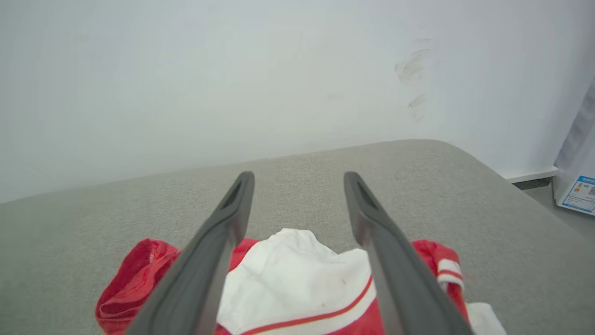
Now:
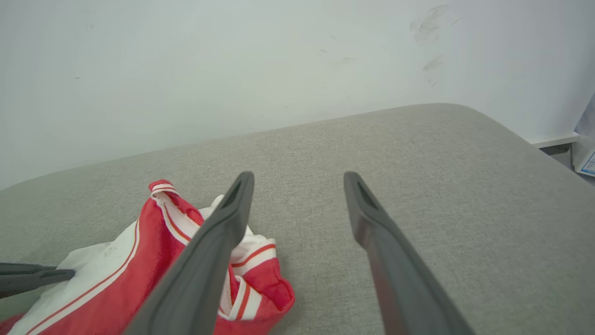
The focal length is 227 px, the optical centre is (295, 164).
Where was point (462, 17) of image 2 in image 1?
[442, 61]
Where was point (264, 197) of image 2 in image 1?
[250, 232]
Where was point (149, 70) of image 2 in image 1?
[144, 98]
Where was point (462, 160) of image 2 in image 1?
[443, 198]
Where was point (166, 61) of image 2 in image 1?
[161, 90]
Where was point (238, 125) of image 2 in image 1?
[229, 153]
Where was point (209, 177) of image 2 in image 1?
[196, 209]
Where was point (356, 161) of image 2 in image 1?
[342, 196]
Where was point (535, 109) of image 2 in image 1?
[515, 144]
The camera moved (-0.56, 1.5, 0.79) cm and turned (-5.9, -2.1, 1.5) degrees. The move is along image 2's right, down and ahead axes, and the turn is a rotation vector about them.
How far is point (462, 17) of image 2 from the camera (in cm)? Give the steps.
In image 1: (442, 61)
Lens distortion: too large to triangulate
Depth by eye ≈ 47.9 cm
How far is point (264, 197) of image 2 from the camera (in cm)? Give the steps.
In image 1: (250, 232)
Lens distortion: small
With the camera's turn undone = (250, 232) rotated by (5.9, 2.1, -1.5) degrees = (261, 208)
Parallax in y = 208 - 197 = 11 px
Pixels from centre = 208 - 164 = 44 px
Depth = (focal length * move down - pixels from centre * move ahead) / parallax = (227 * 1.5 - 44 * 0.79) / 11 = (340.5 - 34.76) / 11 = 305.74 / 11 = 27.8 cm
